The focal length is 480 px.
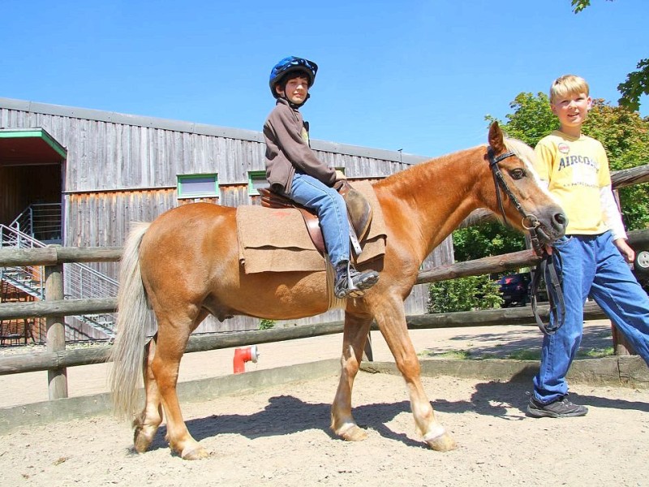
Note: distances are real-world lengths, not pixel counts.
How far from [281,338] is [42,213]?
19.2 meters

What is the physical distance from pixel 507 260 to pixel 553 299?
134 cm

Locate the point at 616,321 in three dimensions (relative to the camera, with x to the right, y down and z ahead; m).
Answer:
(2.26, 0.60, 3.73)

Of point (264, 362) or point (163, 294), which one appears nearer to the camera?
point (163, 294)

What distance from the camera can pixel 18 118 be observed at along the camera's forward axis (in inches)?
630

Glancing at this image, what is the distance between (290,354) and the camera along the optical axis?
412 inches

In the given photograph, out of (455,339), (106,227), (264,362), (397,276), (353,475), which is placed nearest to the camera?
(353,475)

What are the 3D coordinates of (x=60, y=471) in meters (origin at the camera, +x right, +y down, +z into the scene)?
(-1.85, 1.59, 3.37)

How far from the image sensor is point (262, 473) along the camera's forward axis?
3.08 m

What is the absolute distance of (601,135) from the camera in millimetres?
19453

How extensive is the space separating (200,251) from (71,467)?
178cm

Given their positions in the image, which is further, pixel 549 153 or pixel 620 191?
pixel 620 191

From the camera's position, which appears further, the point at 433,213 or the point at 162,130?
the point at 162,130

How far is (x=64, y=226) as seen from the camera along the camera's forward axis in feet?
50.1

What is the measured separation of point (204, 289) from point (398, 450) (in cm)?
187

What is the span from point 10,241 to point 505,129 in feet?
74.6

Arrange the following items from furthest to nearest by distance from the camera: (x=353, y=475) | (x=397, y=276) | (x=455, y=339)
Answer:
1. (x=455, y=339)
2. (x=397, y=276)
3. (x=353, y=475)

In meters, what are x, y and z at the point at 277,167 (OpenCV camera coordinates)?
(-0.38, -0.61, 3.84)

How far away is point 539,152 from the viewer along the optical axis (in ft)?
12.8

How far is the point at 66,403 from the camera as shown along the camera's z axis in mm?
4664

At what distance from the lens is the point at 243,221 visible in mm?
3750

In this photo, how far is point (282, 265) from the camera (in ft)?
11.9

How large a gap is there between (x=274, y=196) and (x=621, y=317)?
2917 millimetres
